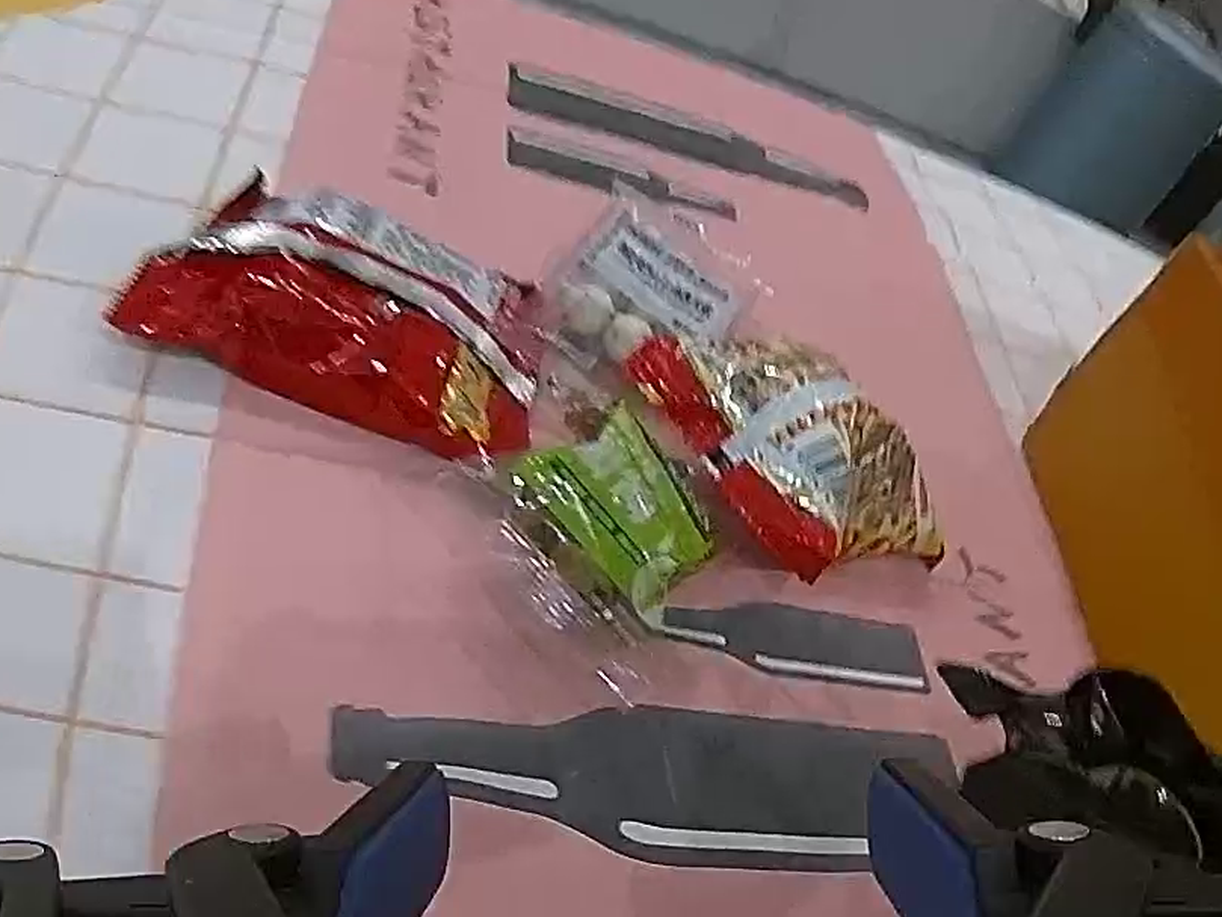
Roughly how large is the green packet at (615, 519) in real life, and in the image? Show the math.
True span ≈ 4.1 cm
Endpoints: (565, 446), (665, 591)
Span in the image = sqrt((665 - 565)^2 + (591 - 446)^2) = 176 px
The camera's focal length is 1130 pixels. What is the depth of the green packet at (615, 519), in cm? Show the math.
Distance from the camera = focal length * true span / span in the image = 1130 * 4.1 / 176 = 26.3 cm
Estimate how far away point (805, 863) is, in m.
0.266
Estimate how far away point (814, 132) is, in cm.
53.0
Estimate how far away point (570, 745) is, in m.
0.260
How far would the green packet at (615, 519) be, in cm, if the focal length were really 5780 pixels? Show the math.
Distance from the camera = focal length * true span / span in the image = 5780 * 4.1 / 176 = 134.6 cm
